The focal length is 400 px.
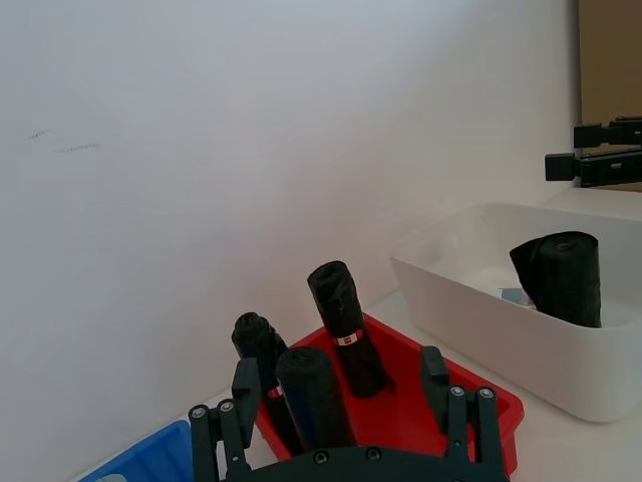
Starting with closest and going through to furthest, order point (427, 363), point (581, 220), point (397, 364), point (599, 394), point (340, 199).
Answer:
point (427, 363) → point (599, 394) → point (397, 364) → point (581, 220) → point (340, 199)

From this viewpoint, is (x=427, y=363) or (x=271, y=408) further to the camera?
(x=271, y=408)

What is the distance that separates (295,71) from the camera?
51.6 centimetres

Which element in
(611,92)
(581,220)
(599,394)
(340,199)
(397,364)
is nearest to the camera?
(599,394)

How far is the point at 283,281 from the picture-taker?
0.56m

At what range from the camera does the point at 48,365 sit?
434 millimetres

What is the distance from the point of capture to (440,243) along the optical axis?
1.901 ft

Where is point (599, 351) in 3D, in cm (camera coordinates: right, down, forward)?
(21.5, 9.0, 30.5)

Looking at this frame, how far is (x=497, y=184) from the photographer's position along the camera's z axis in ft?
2.42

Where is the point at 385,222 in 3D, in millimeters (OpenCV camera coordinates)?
(99, -21, 628)

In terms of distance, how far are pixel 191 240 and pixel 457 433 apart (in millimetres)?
411

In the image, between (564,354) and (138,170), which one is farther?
(138,170)

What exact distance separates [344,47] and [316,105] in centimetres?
9.1

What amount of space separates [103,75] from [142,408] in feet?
1.29

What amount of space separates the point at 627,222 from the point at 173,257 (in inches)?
20.43

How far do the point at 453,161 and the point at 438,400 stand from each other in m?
0.58

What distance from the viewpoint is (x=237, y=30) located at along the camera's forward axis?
0.47m

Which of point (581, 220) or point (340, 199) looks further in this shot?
point (340, 199)

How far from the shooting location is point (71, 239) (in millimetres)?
426

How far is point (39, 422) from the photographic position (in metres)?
0.44

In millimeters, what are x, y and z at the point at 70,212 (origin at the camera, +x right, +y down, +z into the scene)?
(-271, -25, 422)

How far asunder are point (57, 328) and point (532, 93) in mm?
839

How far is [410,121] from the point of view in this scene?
0.62m
